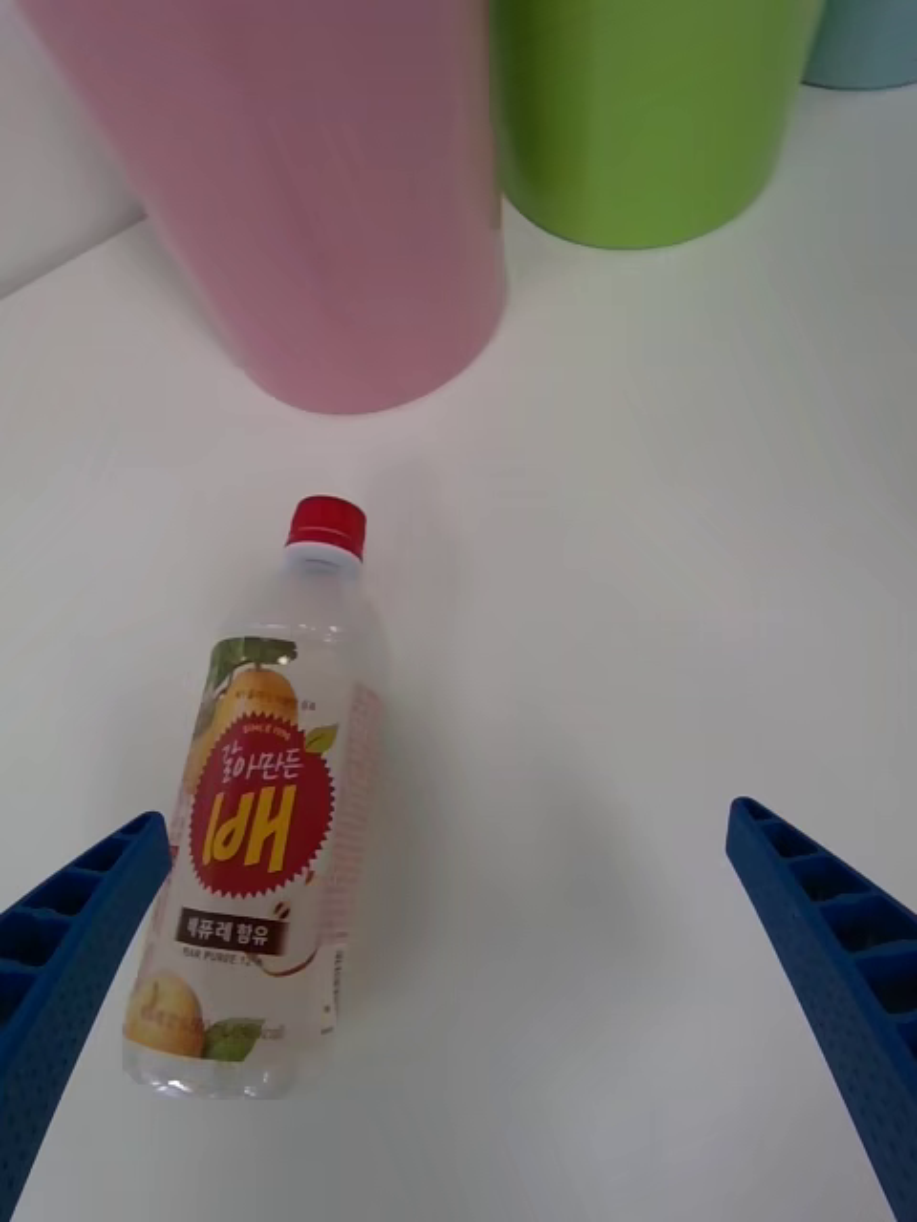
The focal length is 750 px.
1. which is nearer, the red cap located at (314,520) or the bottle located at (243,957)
The bottle
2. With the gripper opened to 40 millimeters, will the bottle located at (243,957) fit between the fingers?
No
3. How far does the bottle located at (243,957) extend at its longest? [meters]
About 0.205 meters
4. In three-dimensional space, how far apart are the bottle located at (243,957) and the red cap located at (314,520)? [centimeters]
About 16.0 centimeters
